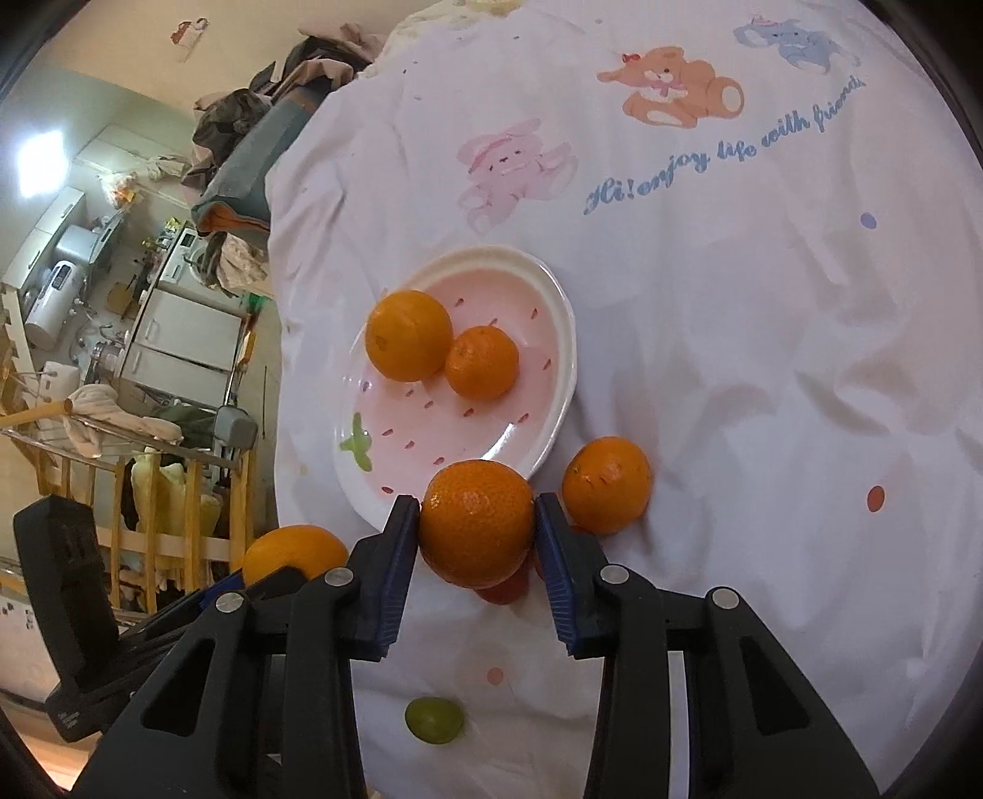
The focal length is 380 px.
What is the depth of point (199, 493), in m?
1.265
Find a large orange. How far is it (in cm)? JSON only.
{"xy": [476, 517], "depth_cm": 11.2}
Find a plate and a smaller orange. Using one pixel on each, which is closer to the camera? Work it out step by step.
Plate: pixel (397, 434), depth ≈ 27.5 cm
Smaller orange: pixel (483, 362), depth ≈ 21.0 cm
Depths: 21.0 < 27.5
Closer to the camera: smaller orange
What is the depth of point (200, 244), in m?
2.062
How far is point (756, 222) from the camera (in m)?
0.143
